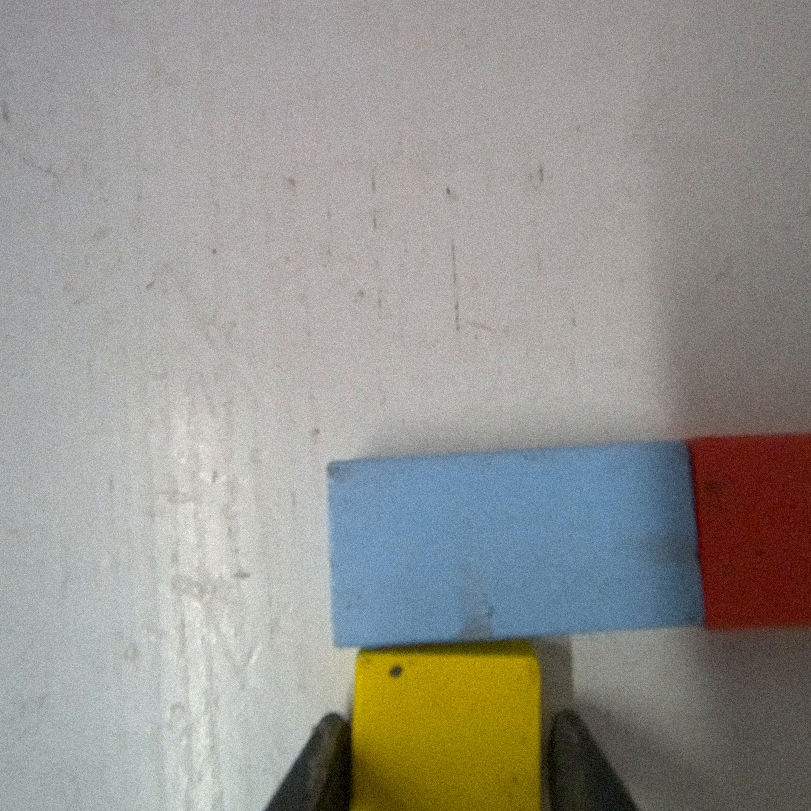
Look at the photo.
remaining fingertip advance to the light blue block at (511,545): 0.010 meters
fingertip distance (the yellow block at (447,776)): 0.011 meters
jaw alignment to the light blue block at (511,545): 0.009 meters right, 0.033 meters up
